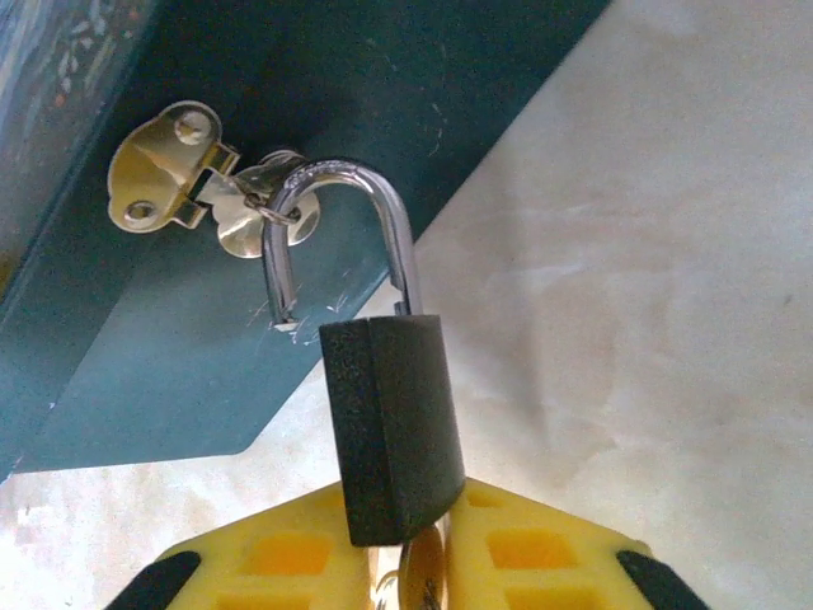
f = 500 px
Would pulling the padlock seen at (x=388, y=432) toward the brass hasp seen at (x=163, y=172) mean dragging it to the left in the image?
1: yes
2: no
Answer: 1
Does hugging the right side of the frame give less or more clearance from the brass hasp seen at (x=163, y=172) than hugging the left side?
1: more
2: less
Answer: 1
